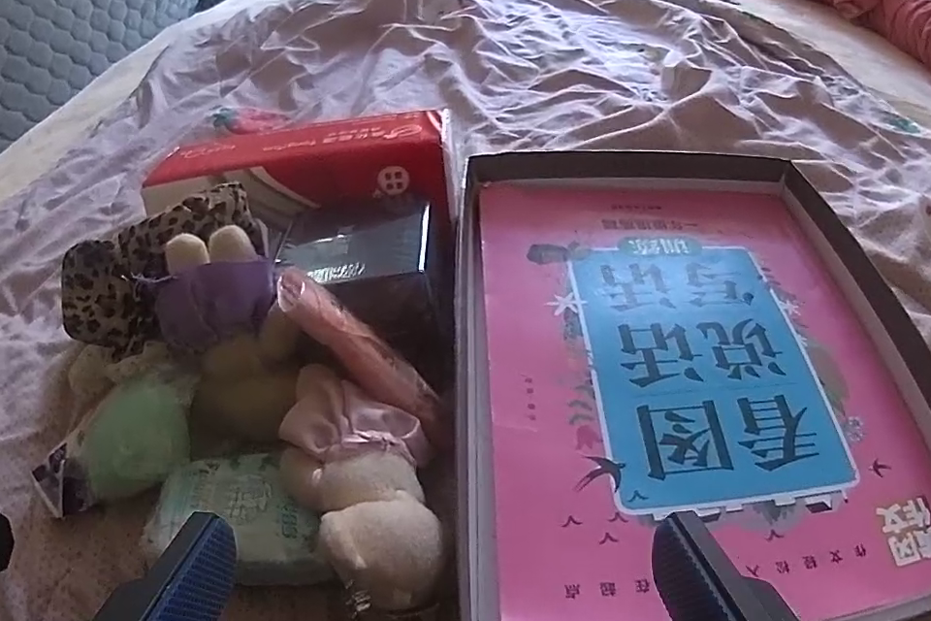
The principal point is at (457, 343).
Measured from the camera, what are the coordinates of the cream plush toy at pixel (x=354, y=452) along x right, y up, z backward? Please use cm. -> -3.3, -3.3, -20.5
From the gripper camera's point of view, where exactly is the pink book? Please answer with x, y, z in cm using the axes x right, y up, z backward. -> 11.3, 0.1, -27.3
